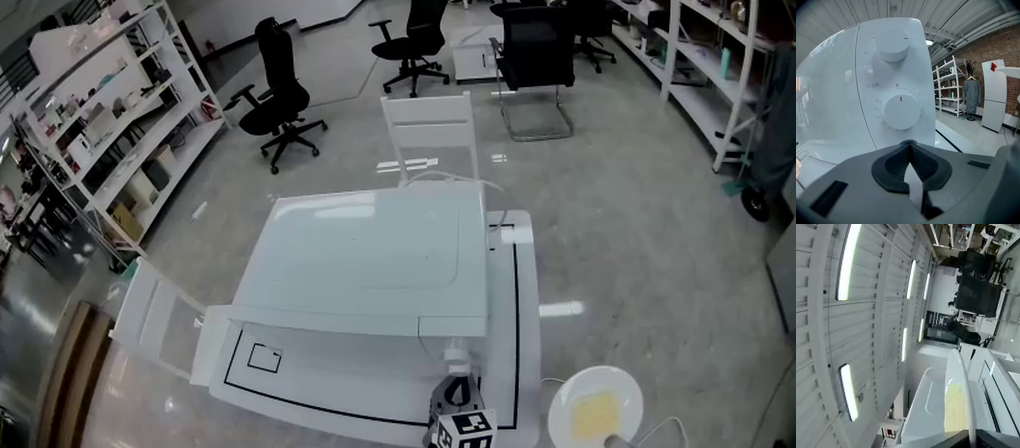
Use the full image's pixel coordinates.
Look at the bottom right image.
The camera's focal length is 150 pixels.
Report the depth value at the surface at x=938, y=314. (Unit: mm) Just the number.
4892
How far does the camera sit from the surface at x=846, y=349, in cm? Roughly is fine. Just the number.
304
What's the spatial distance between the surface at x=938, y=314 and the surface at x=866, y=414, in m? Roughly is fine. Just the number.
3.72
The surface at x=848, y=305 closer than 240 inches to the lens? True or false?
true
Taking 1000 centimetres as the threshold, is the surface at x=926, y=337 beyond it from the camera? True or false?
false
